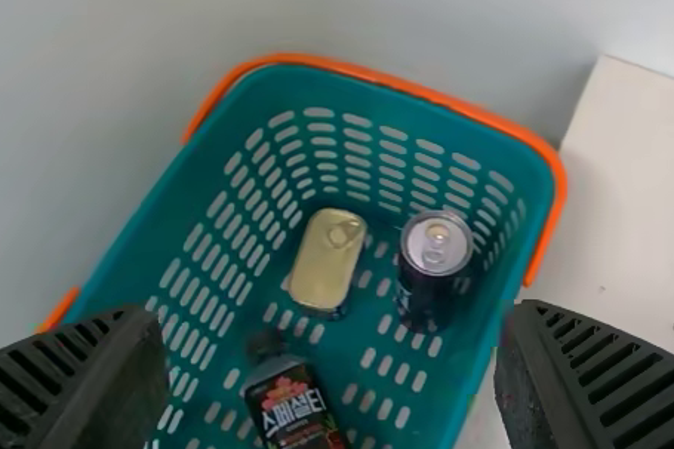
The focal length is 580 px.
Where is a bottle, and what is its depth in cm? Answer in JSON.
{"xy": [301, 431], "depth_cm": 46.7}
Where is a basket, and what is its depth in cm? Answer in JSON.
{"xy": [122, 254], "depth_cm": 39.0}
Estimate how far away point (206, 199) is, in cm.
45.7
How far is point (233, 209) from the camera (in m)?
0.494
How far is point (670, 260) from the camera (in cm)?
44.1
